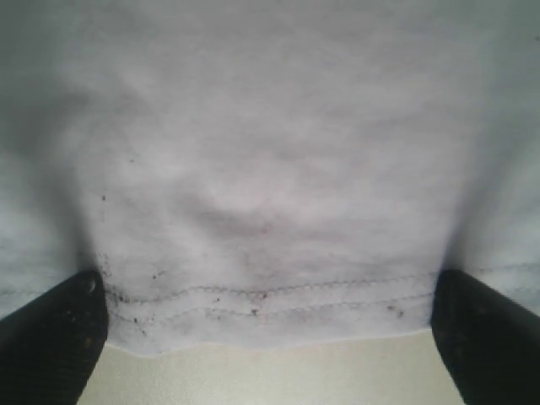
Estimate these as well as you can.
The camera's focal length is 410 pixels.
The camera sees the stitched hem seen at [270, 308] at a depth of 4.9 in.
